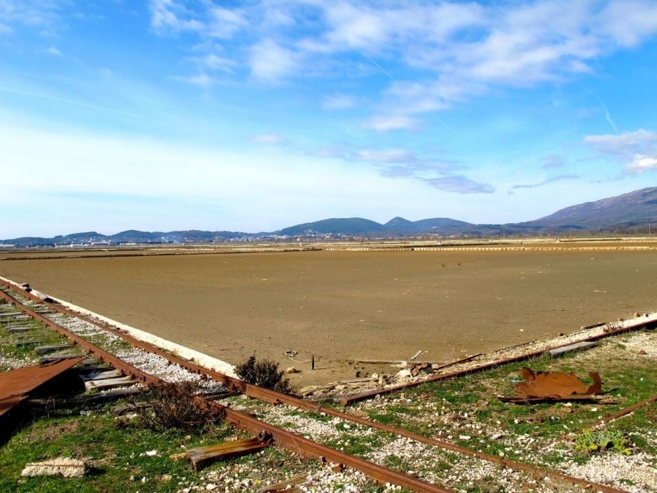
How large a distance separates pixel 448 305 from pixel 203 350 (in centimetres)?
1077

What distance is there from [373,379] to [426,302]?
12.8 m

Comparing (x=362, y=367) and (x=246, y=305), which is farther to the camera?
(x=246, y=305)

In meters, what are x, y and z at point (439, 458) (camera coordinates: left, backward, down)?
(-1.13, -5.55, 2.16)

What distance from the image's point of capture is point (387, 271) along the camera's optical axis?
40.6m

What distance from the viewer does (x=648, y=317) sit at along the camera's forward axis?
574 inches

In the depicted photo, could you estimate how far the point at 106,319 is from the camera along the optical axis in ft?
56.2

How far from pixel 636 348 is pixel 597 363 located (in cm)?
172

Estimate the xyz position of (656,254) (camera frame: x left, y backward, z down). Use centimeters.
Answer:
(-3205, -5322, 80)

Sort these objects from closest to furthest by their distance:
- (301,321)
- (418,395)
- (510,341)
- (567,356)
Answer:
(418,395), (567,356), (510,341), (301,321)

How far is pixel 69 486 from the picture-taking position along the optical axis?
5062mm

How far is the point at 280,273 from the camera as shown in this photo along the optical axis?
132 feet

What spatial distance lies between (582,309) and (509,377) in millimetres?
11277

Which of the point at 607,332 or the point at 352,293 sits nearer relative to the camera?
the point at 607,332

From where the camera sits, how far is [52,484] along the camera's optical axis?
5.11 meters

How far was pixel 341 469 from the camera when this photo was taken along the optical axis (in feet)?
17.5

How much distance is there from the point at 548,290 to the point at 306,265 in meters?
28.5

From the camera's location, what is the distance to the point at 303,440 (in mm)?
5840

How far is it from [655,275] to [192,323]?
27.0 metres

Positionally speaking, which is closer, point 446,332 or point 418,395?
point 418,395

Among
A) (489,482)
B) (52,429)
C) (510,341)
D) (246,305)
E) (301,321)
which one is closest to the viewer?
(489,482)

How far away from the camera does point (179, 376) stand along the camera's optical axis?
372 inches

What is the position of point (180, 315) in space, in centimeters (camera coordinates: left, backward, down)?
(524, -1927, 245)
